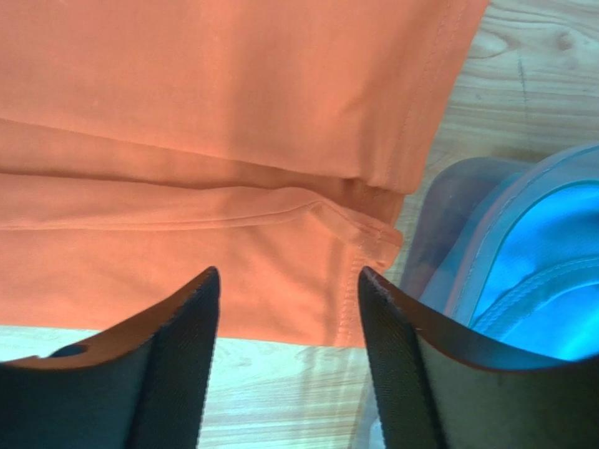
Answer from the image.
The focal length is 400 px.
From the surface at (386, 262) to the surface at (251, 60) it is 5.1 in.
The estimated depth of the surface at (84, 115) from the camera is 6.6 in.
The distance from the camera to the surface at (386, 262) is 9.0 in.
The camera's distance to the surface at (470, 224) is greater than its distance to the surface at (251, 60) by 1.8 in.
The distance between the lens and the surface at (457, 345) is 3.0 in.
The range from the camera to the surface at (569, 405) is 1.6 in.
Relative to the camera, the surface at (428, 81) sits at a depth of 7.6 in.
